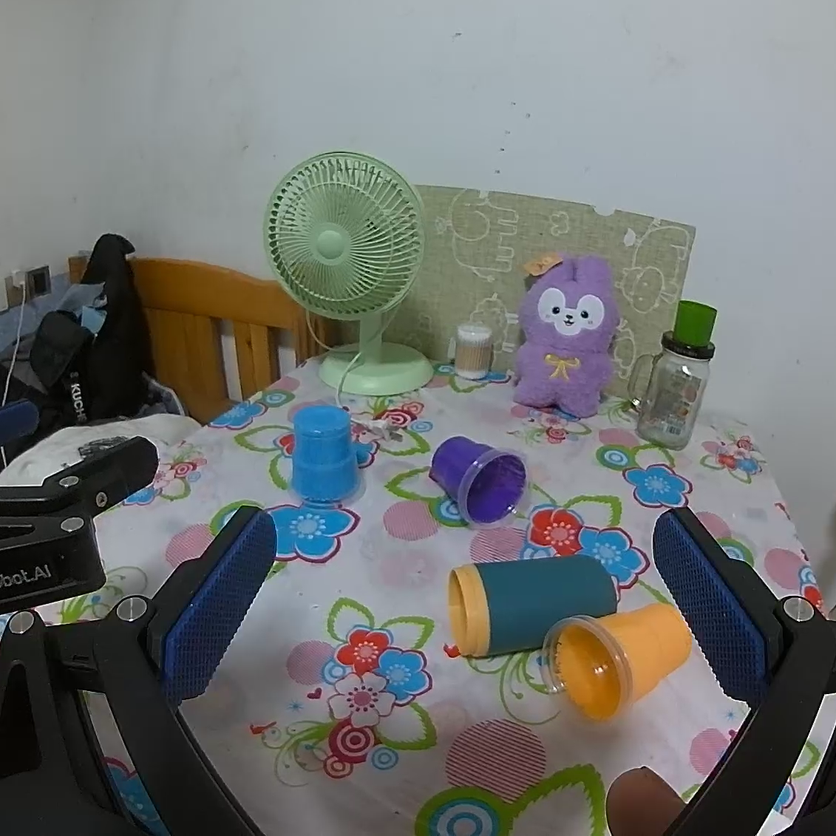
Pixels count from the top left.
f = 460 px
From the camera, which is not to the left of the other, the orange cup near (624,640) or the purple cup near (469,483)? the orange cup
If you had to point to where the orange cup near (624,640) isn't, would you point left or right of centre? left
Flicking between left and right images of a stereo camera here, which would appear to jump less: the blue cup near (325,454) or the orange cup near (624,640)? the blue cup
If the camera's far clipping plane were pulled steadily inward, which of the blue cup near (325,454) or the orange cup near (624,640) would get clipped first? the blue cup
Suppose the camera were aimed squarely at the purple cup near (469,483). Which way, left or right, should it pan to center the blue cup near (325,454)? left
